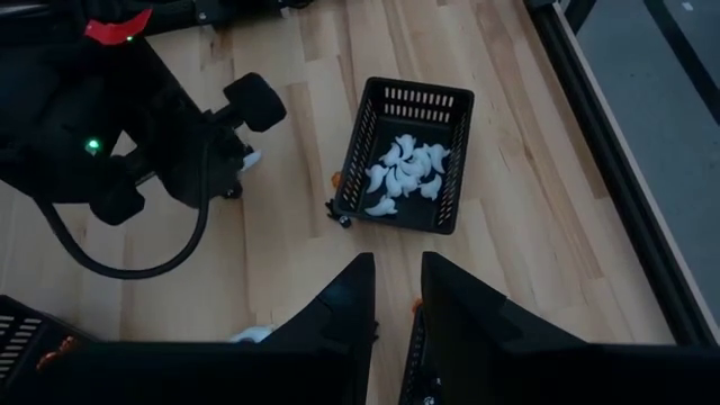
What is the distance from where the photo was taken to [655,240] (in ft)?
1.14

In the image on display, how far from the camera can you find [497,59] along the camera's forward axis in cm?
45.1

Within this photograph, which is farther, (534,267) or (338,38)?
(338,38)

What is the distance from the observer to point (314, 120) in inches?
17.32

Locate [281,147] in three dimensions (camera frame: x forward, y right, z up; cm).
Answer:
(43.1, -9.2, 6.4)

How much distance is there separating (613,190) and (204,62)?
0.51m

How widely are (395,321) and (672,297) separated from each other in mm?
253

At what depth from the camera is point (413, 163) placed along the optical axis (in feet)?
1.32

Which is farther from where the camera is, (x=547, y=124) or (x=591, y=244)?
(x=547, y=124)

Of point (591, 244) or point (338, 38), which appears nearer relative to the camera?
point (591, 244)

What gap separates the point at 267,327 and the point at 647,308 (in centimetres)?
36.1

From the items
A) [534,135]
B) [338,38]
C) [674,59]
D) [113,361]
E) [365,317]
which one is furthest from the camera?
[674,59]

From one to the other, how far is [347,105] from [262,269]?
21.4 centimetres

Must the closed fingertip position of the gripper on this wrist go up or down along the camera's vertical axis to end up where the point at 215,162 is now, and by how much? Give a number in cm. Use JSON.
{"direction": "up", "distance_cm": 5.0}

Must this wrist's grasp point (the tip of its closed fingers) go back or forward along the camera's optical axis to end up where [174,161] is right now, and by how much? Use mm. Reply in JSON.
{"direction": "forward", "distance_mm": 168}

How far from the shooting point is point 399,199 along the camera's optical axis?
15.47 inches

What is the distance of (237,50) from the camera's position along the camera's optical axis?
0.49m

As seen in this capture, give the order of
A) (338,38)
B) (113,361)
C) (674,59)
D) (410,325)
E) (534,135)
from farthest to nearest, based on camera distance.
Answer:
(674,59) > (338,38) > (534,135) > (410,325) > (113,361)

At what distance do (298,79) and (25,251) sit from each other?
14.47 inches

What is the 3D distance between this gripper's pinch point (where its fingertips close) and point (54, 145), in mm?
205

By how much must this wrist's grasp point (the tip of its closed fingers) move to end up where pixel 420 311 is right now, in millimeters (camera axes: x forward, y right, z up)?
(240, 45, -84)

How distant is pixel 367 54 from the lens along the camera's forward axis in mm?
468

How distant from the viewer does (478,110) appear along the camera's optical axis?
0.43m

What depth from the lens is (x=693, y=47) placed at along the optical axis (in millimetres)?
1477

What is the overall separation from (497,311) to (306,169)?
364 millimetres

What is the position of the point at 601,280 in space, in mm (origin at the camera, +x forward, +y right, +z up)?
(354, 232, -75)

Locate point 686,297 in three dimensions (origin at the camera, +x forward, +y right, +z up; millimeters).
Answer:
(329, 293, -85)
